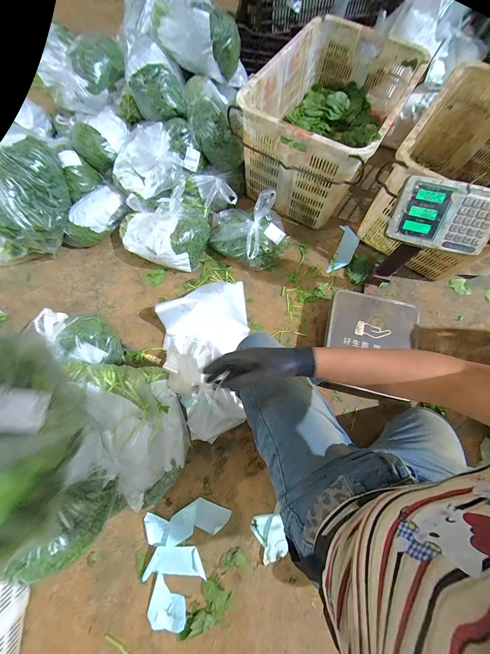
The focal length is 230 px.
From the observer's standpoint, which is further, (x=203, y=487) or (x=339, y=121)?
(x=339, y=121)

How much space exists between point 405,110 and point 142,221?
5.180 feet

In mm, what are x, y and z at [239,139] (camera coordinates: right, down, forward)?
(-22, -733, 882)

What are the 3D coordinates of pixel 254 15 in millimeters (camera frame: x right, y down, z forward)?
(61, -2042, 1482)

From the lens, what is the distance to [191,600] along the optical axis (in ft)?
2.086

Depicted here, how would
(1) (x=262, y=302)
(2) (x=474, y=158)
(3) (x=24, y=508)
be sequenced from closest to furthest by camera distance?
1. (3) (x=24, y=508)
2. (1) (x=262, y=302)
3. (2) (x=474, y=158)

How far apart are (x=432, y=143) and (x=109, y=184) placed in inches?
68.15

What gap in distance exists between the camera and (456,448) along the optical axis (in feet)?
1.773

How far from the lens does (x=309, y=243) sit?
103.3 centimetres

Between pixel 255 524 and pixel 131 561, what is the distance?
0.382m

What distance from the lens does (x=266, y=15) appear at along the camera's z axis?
1.387m

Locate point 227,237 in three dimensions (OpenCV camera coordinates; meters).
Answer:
(-0.069, -0.358, 0.901)

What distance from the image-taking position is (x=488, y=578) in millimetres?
131

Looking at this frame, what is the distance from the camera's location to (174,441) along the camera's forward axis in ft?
2.177

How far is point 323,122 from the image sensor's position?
1.177 m

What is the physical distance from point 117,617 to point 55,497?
619mm

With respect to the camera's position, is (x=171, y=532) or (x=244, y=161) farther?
(x=244, y=161)

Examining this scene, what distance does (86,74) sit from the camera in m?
0.889

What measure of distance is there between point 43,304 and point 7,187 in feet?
1.352

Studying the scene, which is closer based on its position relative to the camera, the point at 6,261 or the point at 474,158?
the point at 6,261

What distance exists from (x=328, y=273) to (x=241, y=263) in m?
0.383

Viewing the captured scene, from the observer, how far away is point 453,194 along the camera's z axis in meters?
0.565

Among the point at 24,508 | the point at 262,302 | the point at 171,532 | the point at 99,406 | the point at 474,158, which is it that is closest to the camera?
the point at 24,508
